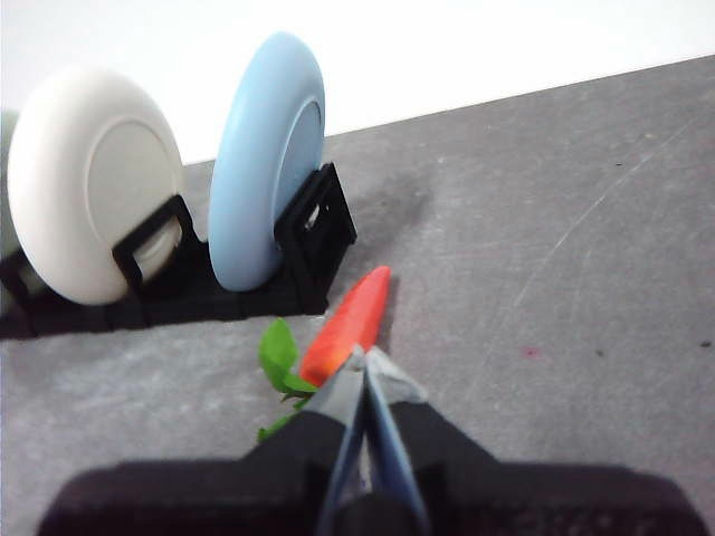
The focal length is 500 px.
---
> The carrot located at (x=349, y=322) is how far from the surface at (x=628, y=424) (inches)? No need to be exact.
6 inches
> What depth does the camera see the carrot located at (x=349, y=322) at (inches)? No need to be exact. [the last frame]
13 inches
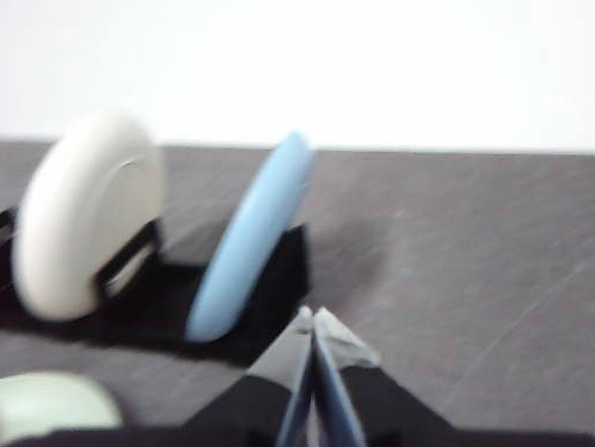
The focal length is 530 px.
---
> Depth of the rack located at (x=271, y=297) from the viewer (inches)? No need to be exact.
17 inches
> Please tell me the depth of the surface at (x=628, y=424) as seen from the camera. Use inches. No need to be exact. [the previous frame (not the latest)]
10 inches
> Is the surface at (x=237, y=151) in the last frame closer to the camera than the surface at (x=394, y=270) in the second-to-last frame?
No
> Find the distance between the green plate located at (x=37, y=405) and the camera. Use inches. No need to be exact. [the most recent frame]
17 inches
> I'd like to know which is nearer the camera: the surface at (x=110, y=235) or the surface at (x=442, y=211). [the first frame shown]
The surface at (x=110, y=235)
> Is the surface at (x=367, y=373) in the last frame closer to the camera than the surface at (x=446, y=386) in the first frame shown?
Yes
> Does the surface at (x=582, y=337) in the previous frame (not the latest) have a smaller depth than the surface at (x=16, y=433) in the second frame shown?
Yes
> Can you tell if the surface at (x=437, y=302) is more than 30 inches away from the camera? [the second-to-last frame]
No
